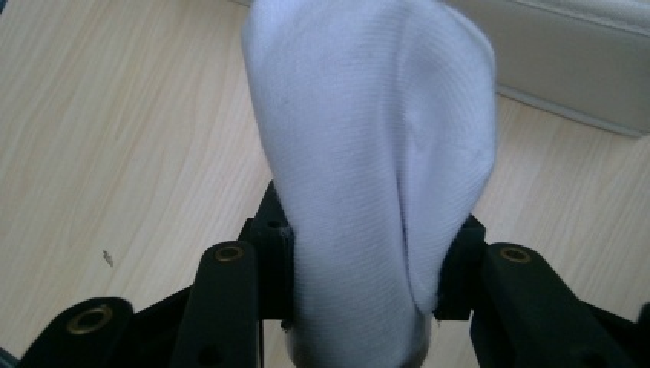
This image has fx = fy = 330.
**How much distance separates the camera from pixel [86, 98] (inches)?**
11.6 in from the camera.

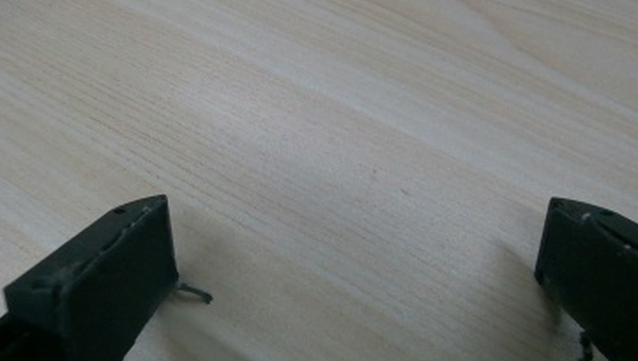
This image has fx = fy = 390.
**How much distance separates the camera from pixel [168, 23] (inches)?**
6.7 in from the camera.

